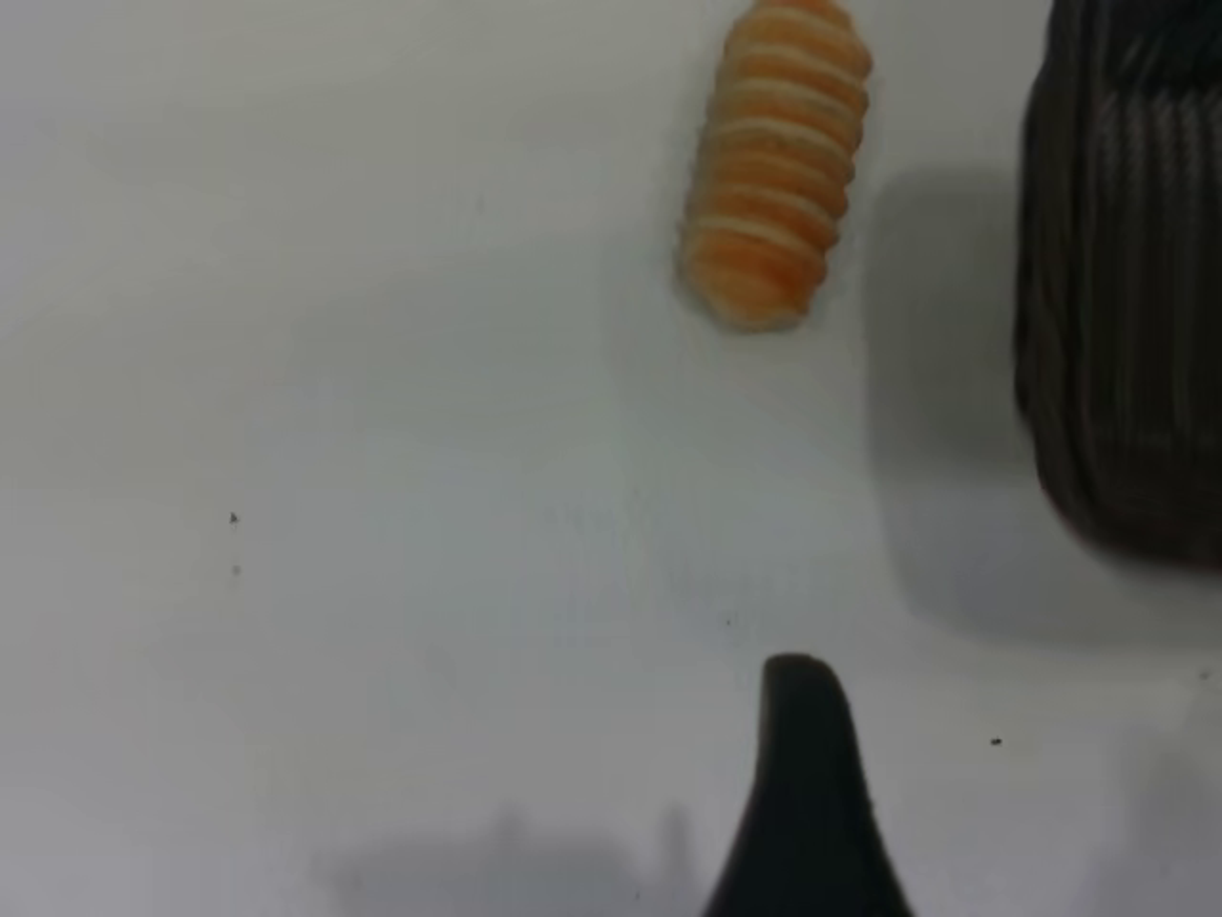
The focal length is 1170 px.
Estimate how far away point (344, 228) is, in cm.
48.7
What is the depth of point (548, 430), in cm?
46.5
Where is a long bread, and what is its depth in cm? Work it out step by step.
Pixel: (774, 161)
Opposite edges: (698, 147), (852, 179)
Size in pixels = √((852 - 698)² + (179 - 147)²) = 157 px
True size ≈ 6.4 cm
Depth = focal length · true size / size in pixels = 1170 · 6.4 / 157 = 47.7 cm
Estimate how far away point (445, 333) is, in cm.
47.5
